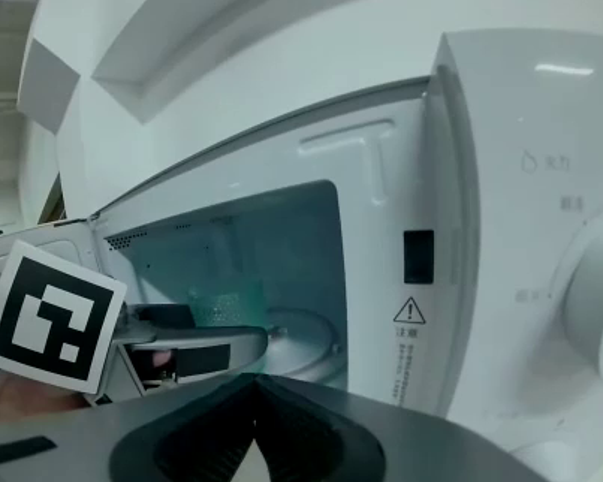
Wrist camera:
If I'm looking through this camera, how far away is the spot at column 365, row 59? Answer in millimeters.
roughly 318 mm
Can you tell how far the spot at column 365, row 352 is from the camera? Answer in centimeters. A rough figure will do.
roughly 10 cm
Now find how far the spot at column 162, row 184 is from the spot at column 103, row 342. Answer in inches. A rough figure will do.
roughly 4 in
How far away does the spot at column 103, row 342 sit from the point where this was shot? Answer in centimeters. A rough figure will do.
roughly 8 cm
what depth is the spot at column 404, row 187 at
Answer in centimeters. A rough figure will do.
roughly 8 cm
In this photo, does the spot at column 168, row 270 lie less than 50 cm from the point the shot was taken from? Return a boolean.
true
